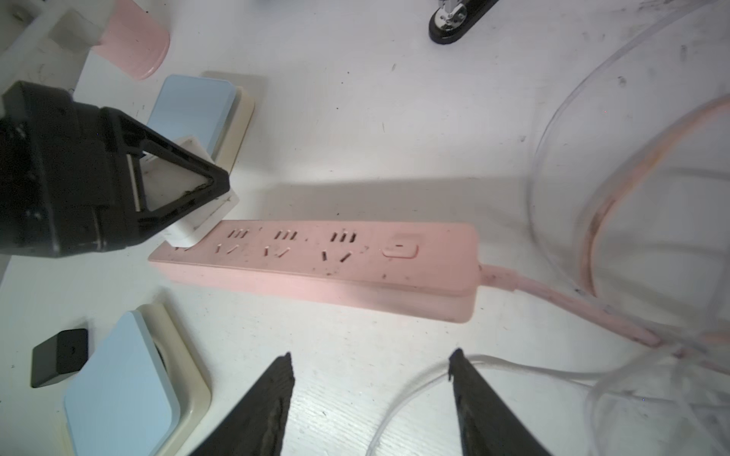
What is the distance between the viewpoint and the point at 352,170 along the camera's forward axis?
0.25 m

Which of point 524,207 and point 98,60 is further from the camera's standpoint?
point 98,60

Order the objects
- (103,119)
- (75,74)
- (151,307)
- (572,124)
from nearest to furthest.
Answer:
1. (103,119)
2. (572,124)
3. (151,307)
4. (75,74)

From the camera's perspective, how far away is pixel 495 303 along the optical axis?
190mm

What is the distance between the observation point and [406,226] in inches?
5.77

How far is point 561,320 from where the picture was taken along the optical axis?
0.18 metres

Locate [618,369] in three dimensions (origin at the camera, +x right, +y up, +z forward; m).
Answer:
(0.159, -0.085, 0.162)

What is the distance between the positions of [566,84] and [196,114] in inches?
14.51

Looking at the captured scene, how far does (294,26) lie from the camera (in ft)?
1.06

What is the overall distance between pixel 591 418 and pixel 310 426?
20.2cm

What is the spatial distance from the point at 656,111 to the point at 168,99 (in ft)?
1.57

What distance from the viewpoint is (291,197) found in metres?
0.27

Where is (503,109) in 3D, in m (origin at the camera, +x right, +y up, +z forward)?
(0.116, 0.093, 0.218)

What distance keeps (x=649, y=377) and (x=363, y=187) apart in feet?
0.76

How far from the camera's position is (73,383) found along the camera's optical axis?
26.9 centimetres

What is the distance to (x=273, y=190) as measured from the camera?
0.28 meters

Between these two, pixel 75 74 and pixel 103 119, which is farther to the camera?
pixel 75 74

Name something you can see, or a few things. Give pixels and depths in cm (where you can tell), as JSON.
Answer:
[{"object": "thin white cable", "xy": [390, 415]}, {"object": "white charger adapter", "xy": [197, 224], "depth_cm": 18.3}, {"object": "pink power strip", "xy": [336, 260], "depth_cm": 14.4}]
